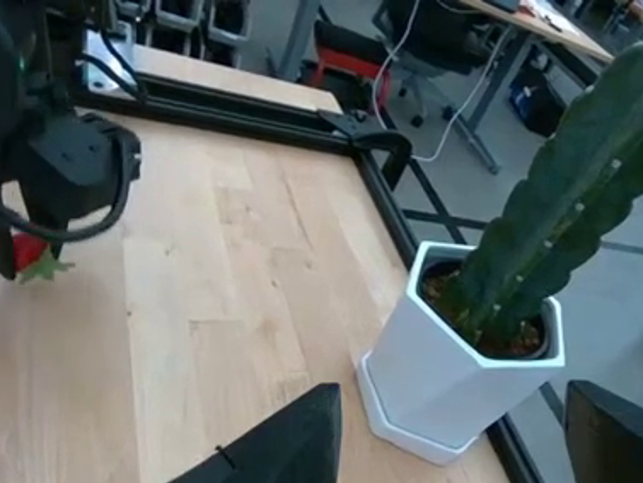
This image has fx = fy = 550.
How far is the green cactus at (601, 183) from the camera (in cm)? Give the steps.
Physical span: about 6.5 cm
Edges: (549, 139), (630, 208)
Span in the image = sqrt((630 - 549)^2 + (208 - 139)^2) = 106 px
Depth = focal length * physical span / span in the image = 550 * 6.5 / 106 = 33.7 cm
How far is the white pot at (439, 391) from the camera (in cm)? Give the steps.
Physical span: about 12.0 cm
Edges: (387, 323), (528, 395)
Span in the image = sqrt((528 - 387)^2 + (395 - 323)^2) = 158 px
Depth = focal length * physical span / span in the image = 550 * 12.0 / 158 = 41.8 cm
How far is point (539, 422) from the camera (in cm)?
194.8
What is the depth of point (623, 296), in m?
2.810
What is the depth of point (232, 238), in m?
0.561
